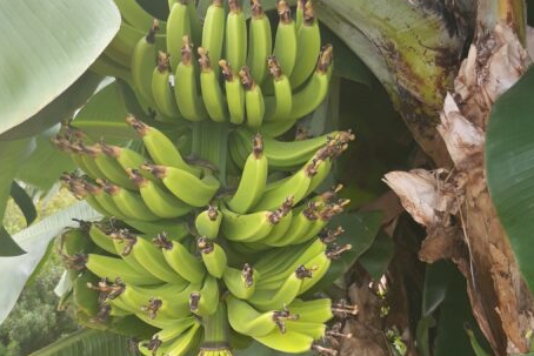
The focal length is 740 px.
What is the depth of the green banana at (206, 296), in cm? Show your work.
Endpoints: (207, 275), (207, 317)
Actual size ≈ 4.3 cm
Apparent size = 317 - 275 = 42 px
Depth = focal length · actual size / apparent size = 740 · 4.3 / 42 = 75.8 cm
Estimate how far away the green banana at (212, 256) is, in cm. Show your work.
Endpoints: (203, 237), (219, 279)
Actual size ≈ 4.4 cm
Apparent size = √((219 - 203)² + (279 - 237)²) = 45 px
Depth = focal length · actual size / apparent size = 740 · 4.4 / 45 = 72.4 cm
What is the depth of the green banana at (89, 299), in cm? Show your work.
Endpoints: (82, 277), (91, 321)
Actual size ≈ 5.3 cm
Apparent size = √((91 - 82)² + (321 - 277)²) = 45 px
Depth = focal length · actual size / apparent size = 740 · 5.3 / 45 = 87.2 cm
